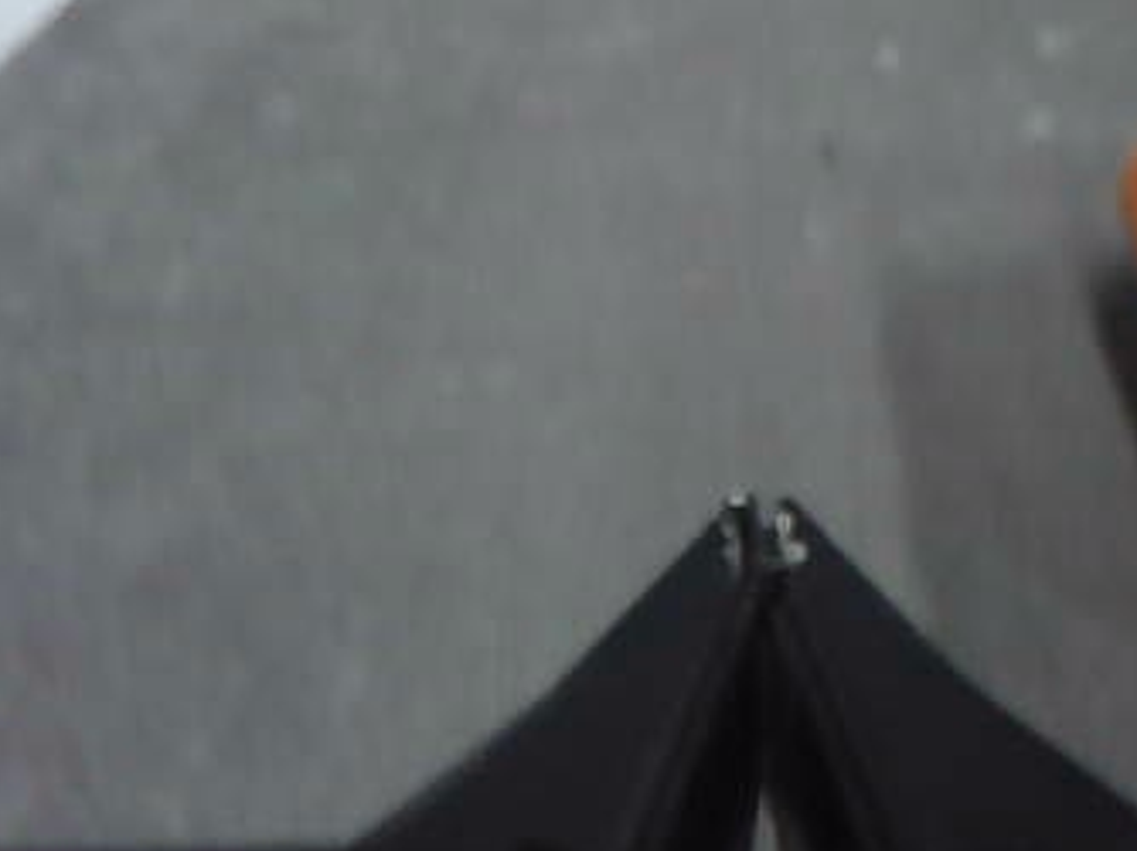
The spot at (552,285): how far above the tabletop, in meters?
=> about 0.000 m
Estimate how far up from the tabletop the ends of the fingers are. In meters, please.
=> about 0.159 m
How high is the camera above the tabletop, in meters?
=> about 0.250 m
